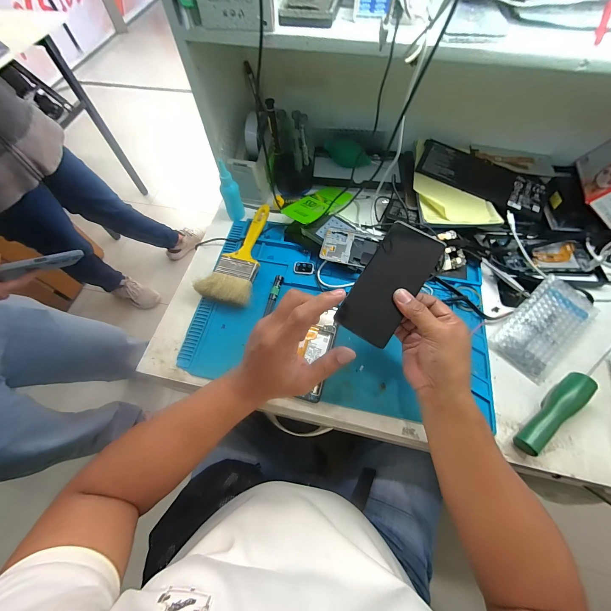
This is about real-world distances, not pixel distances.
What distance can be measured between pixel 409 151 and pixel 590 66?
30.6 centimetres

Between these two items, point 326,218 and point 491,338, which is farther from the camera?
point 326,218

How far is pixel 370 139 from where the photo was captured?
57.9 centimetres

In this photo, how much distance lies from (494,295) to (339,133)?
44.9 cm

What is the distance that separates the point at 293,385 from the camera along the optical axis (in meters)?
0.298

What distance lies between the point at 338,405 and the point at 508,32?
509mm

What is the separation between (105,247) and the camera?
147.9cm

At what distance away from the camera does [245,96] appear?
1.806 ft

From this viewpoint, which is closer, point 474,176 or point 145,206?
point 474,176

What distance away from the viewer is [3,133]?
24.29 inches

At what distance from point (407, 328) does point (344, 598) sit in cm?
28.9

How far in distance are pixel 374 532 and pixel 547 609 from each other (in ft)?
0.575

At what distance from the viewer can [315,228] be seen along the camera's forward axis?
51.4 cm

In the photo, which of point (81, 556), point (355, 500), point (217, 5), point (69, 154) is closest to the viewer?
point (81, 556)

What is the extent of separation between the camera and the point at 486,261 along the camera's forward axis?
481 millimetres

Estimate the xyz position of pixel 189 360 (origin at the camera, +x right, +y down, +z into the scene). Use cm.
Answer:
(-18.4, 8.7, 43.4)

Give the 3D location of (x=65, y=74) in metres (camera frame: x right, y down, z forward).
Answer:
(-0.960, -0.925, 1.092)

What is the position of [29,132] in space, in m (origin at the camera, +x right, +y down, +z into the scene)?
(-0.689, -0.432, 0.680)

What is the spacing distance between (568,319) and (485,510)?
33.5cm

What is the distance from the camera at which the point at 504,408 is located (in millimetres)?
395

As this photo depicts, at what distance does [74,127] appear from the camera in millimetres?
1187

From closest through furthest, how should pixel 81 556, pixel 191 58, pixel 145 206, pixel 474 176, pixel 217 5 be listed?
1. pixel 81 556
2. pixel 217 5
3. pixel 191 58
4. pixel 474 176
5. pixel 145 206

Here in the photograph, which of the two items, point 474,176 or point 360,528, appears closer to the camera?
point 360,528
